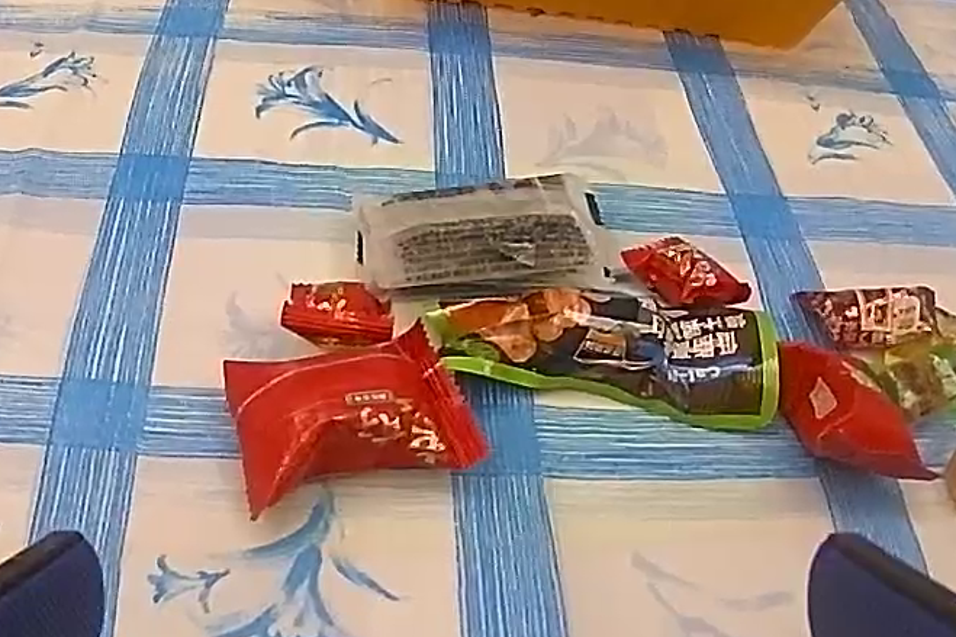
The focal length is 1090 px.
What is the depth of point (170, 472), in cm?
30.2
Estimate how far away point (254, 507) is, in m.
0.29
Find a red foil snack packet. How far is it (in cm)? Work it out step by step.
Pixel: (344, 412)
Edges: (239, 439), (459, 387)
Apparent span = √((459 - 239)² + (439 - 387)²) = 226 px
True span ≈ 6.5 cm
Distance from the camera = focal length · true span / apparent span = 1090 · 6.5 / 226 = 31.3 cm
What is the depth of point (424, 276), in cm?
35.2
